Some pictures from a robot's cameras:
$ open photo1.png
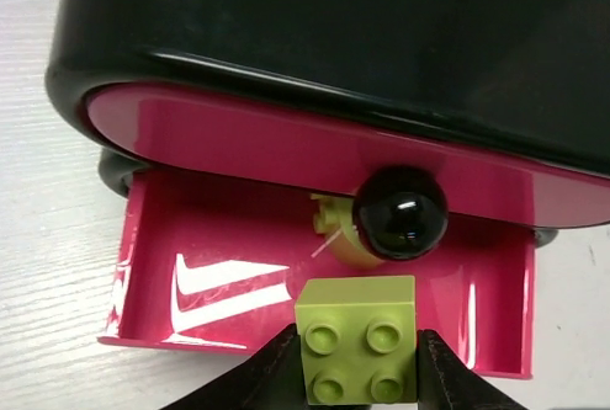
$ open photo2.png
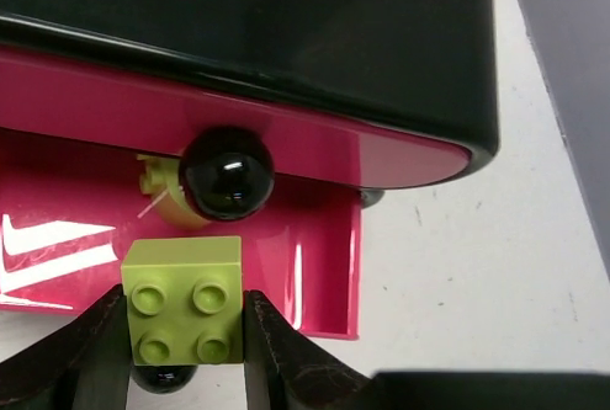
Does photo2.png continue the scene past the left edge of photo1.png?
no
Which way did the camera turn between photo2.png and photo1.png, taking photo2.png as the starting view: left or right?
left
